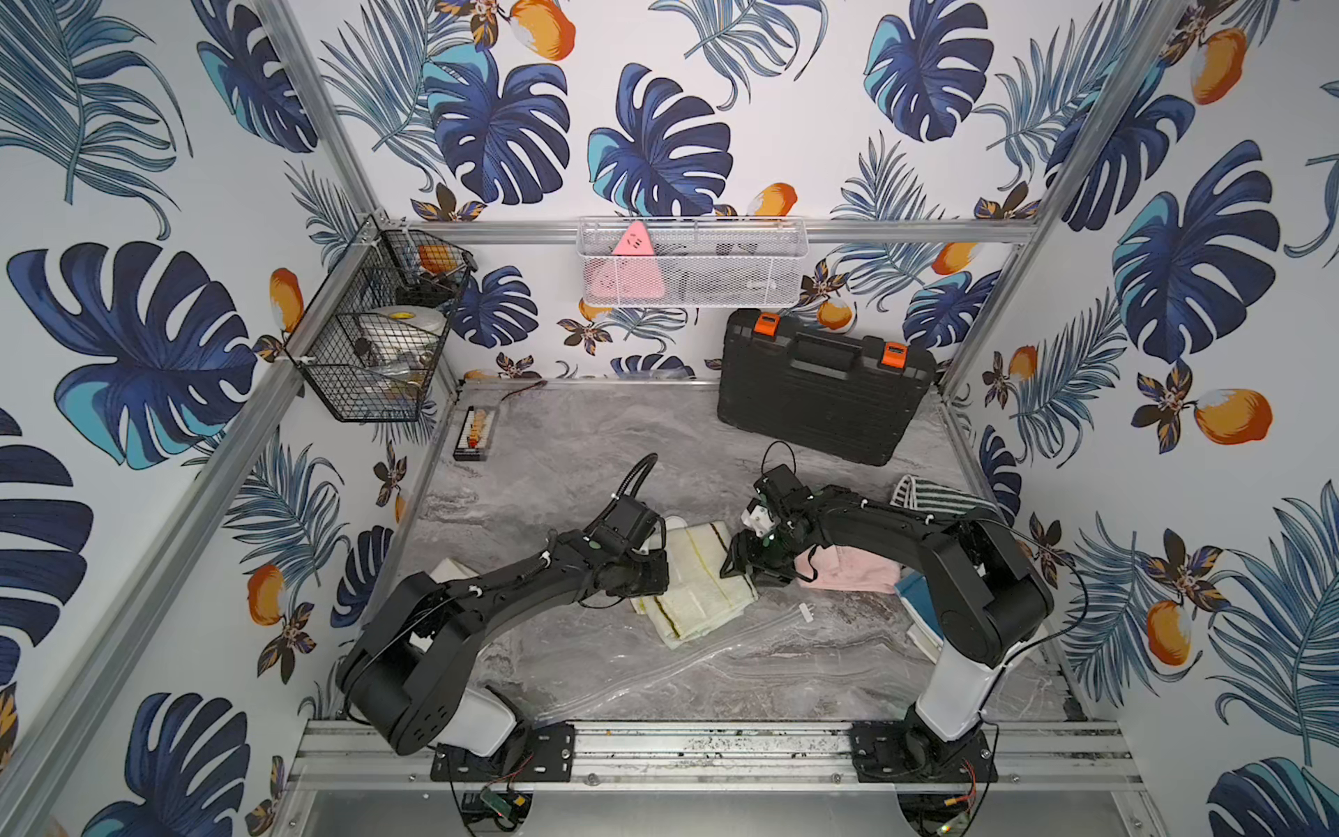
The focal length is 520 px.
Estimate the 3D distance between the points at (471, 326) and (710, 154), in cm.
62.5
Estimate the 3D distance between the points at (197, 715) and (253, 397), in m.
0.376
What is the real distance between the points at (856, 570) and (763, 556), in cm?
21.1
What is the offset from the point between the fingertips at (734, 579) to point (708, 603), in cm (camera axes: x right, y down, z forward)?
-4.8, 2.9, -4.5
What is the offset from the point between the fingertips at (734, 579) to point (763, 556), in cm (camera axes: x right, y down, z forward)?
3.6, -5.8, -8.6
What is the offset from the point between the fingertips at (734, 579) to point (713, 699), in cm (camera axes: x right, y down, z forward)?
-4.5, 16.0, -10.4
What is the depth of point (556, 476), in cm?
107.0
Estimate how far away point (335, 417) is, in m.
0.793
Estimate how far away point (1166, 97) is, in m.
0.721
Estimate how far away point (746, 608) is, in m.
0.879
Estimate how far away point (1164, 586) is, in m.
0.706
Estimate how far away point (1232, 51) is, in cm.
63.3
